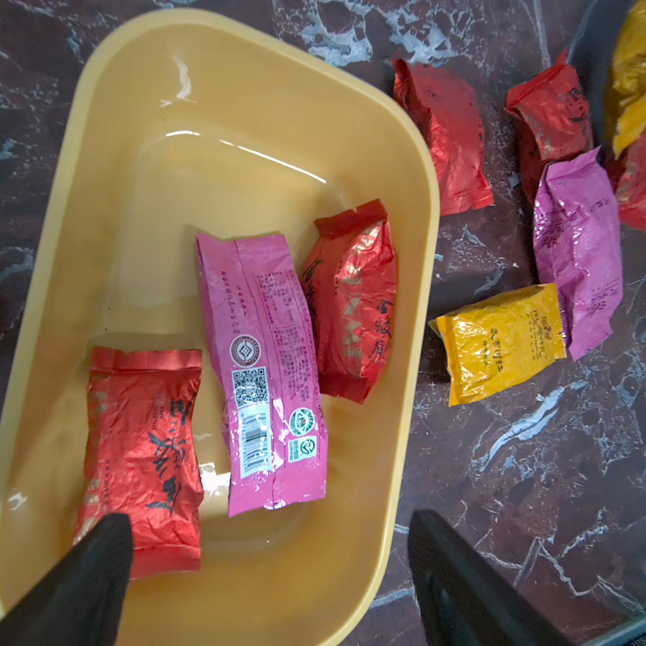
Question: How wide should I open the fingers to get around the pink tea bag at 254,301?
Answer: 52 mm

